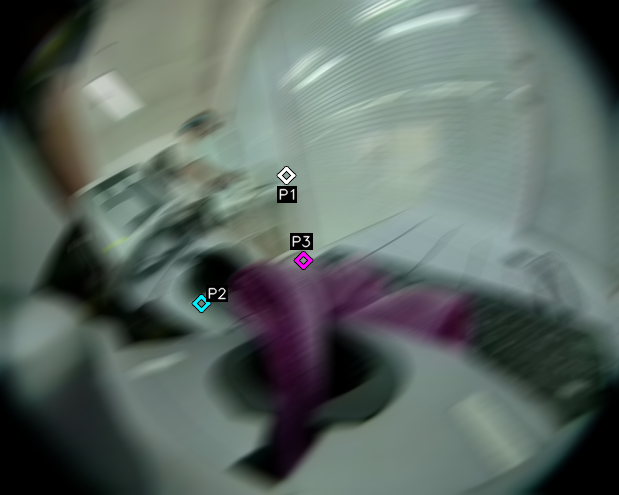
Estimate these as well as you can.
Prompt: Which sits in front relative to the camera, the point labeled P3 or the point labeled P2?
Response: The point labeled P2.

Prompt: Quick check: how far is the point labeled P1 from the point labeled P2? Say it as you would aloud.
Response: One hundred ten centimetres.

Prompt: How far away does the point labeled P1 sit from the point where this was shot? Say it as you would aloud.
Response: One hundred four centimetres.

